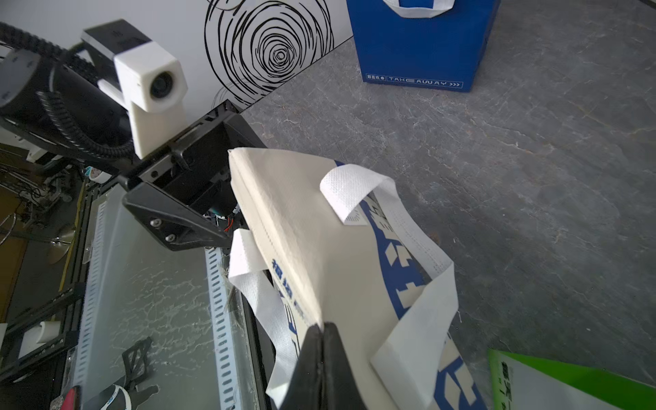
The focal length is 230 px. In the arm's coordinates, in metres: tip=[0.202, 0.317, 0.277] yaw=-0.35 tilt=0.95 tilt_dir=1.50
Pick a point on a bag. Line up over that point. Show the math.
Bag: pixel (333, 235)
Where the gripper would land: (389, 323)
Gap right in the image ≈ 0.001 m
Gap up in the image ≈ 0.043 m
Image right, in the arm's axes = (cos(yaw), sin(yaw)) = (cos(-0.35), sin(-0.35)) = (0.939, -0.343)
Image up, in the arm's axes = (-sin(yaw), cos(yaw)) = (0.343, 0.939)
Move = gap right * image right + gap up * image up = 0.001 * (0.939, -0.343) + 0.043 * (0.343, 0.939) = (0.016, 0.040) m
Goal = tip + move = (0.202, 0.317) + (0.016, 0.040) = (0.218, 0.357) m
Distance to move = sqrt(0.016^2 + 0.040^2) = 0.043 m
Lined up to begin with (within 0.02 m)? 0.043 >= 0.02, so no
